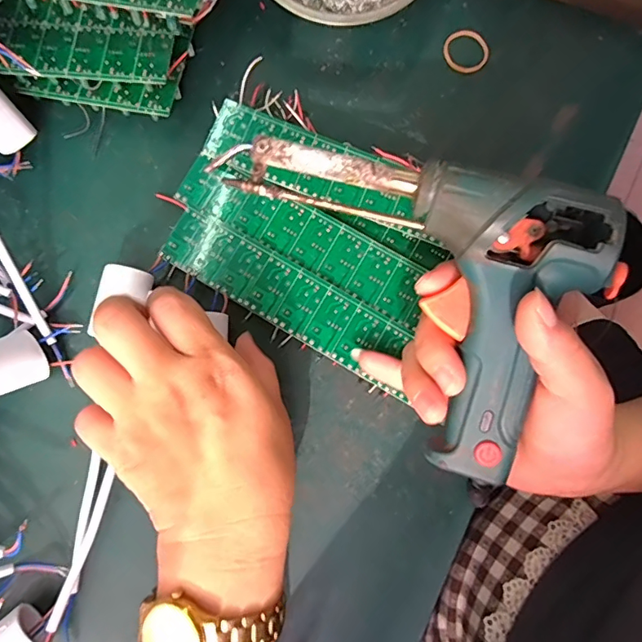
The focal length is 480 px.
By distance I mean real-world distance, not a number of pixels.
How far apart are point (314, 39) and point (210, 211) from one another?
15.5 cm

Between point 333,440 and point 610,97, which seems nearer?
point 333,440

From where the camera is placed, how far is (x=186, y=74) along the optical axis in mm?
327

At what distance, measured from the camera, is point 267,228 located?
0.977ft

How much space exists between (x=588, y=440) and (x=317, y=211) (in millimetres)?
190

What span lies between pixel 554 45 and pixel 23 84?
1.200 feet

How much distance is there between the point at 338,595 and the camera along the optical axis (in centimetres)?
27.9

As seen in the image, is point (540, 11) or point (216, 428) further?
point (540, 11)

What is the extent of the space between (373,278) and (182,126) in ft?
0.552

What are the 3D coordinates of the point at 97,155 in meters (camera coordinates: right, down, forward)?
(-0.151, -0.112, 0.318)

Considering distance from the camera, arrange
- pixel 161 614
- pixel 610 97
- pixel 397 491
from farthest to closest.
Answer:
pixel 610 97 → pixel 397 491 → pixel 161 614

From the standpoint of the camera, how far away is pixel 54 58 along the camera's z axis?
290mm

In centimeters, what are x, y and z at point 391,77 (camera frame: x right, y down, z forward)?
(5.0, -17.2, 33.7)

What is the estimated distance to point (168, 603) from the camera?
192 millimetres

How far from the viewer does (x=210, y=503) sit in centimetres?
20.5

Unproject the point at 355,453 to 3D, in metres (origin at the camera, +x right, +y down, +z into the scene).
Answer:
(0.020, 0.080, 0.292)

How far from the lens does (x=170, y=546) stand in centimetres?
20.4

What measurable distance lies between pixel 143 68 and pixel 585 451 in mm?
323

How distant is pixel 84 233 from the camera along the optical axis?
307mm

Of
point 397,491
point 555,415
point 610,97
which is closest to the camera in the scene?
point 555,415

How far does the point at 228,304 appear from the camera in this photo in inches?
11.49

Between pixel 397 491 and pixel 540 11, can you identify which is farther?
pixel 540 11

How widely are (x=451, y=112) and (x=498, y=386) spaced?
0.671 ft
